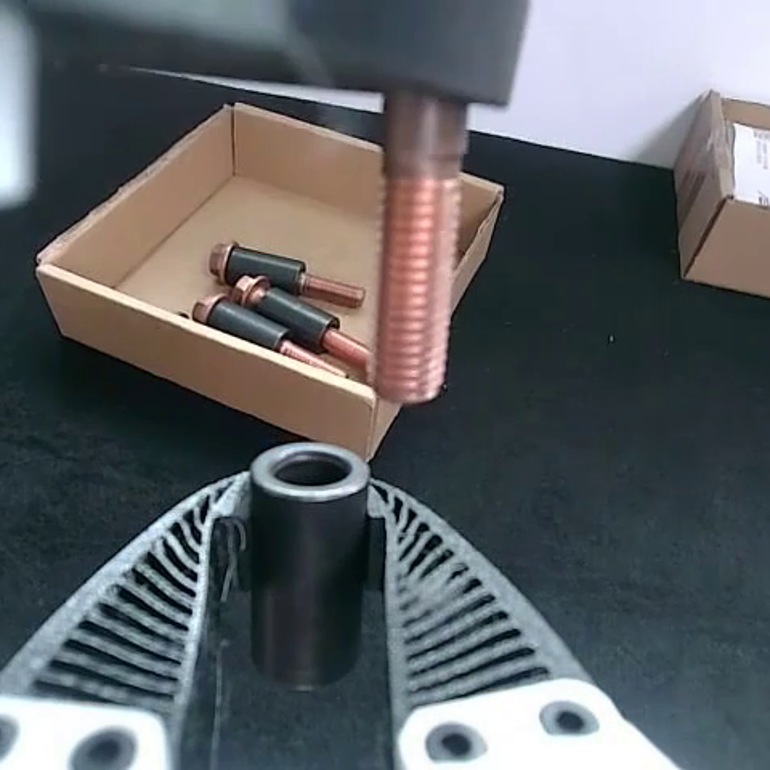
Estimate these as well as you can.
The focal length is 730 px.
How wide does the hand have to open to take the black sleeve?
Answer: Maybe 1.9 centimetres.
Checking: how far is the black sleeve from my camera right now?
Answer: It's 11.6 centimetres away.
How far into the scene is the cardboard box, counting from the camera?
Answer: It's about 29.1 centimetres away.
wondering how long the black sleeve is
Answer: I'd put the black sleeve at 4.1 centimetres.
